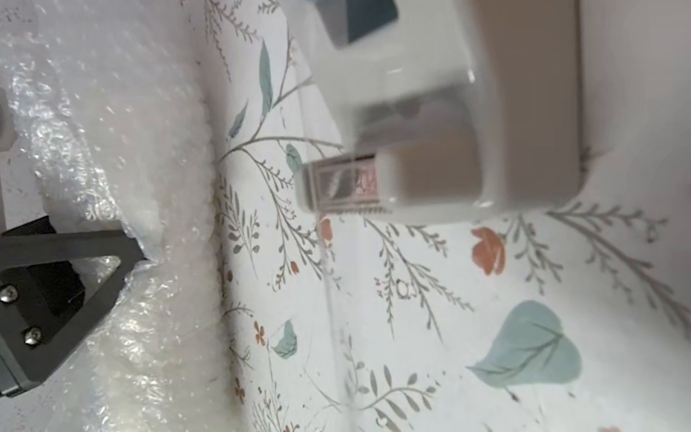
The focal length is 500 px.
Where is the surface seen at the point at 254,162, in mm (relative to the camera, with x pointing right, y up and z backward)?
(-42, 23, -232)

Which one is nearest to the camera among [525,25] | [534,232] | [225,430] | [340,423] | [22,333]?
[525,25]

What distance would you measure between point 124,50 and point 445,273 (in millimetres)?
163

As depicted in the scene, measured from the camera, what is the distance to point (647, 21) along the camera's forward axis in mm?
91

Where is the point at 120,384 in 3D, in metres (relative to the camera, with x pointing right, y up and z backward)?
(-0.113, -0.080, -0.253)

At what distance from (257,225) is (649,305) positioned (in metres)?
0.175

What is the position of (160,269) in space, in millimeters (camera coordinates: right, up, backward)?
(-88, -24, -242)

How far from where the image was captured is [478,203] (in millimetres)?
96

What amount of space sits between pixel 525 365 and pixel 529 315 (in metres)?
0.013

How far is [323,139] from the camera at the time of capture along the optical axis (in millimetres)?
183

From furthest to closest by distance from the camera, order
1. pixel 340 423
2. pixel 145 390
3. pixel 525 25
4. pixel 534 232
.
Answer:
pixel 145 390, pixel 340 423, pixel 534 232, pixel 525 25

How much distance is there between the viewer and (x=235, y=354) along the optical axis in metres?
0.286

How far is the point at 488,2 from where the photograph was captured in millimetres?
88

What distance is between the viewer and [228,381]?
0.942 ft

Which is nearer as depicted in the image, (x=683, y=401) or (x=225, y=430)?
(x=683, y=401)

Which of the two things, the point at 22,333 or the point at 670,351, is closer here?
the point at 670,351

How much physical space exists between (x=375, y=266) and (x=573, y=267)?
2.80 inches

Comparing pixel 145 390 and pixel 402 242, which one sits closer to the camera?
pixel 402 242

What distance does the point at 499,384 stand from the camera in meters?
0.131

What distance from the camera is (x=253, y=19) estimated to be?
21.5 centimetres

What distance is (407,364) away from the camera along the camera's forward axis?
16.1cm

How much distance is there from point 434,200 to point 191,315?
0.200m

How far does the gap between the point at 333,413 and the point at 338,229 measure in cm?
7.5
